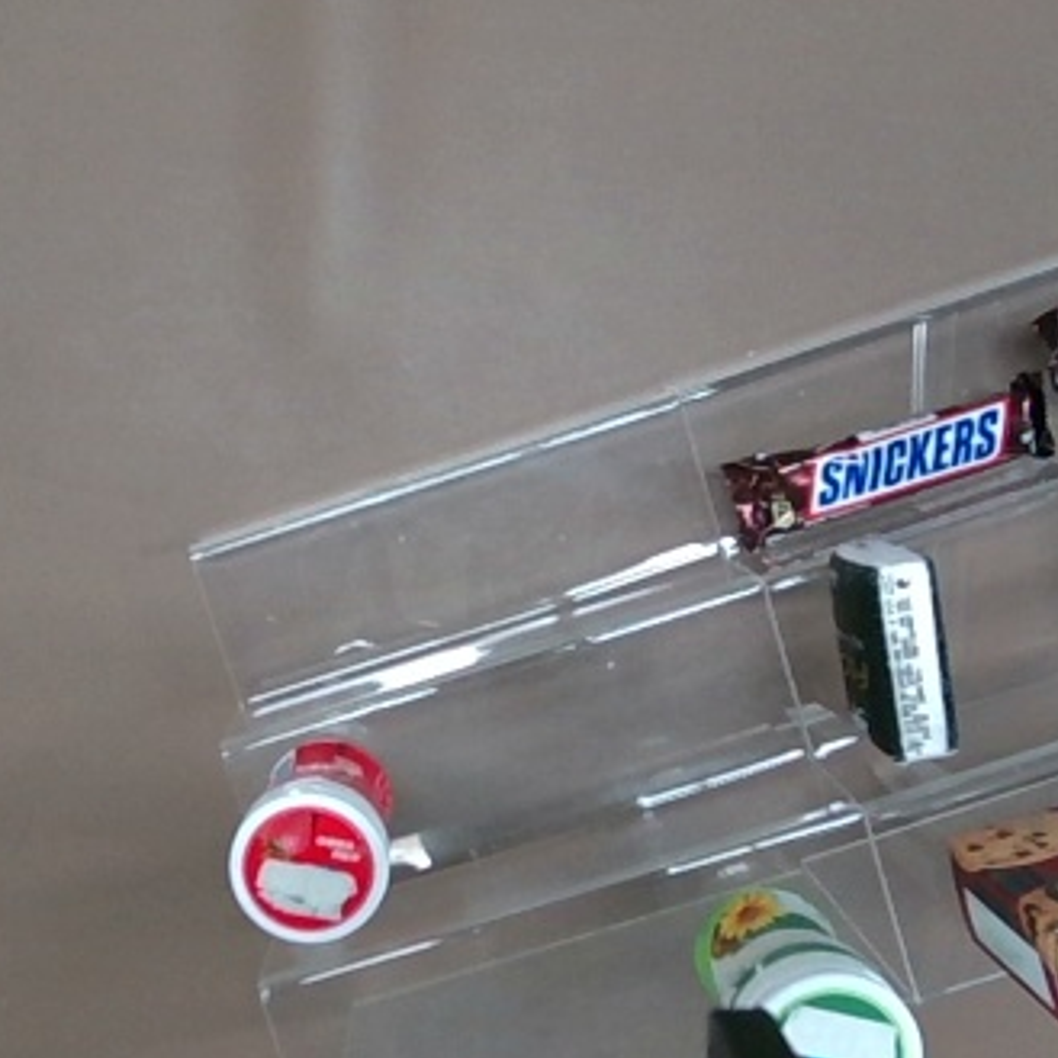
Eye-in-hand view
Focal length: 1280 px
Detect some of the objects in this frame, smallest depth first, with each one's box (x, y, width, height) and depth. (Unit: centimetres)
white red-lidded container: [228, 740, 164, 202], 42.0 cm
small black box: [830, 540, 128, 222], 43.5 cm
chocolate candy bar: [720, 373, 335, 180], 50.1 cm

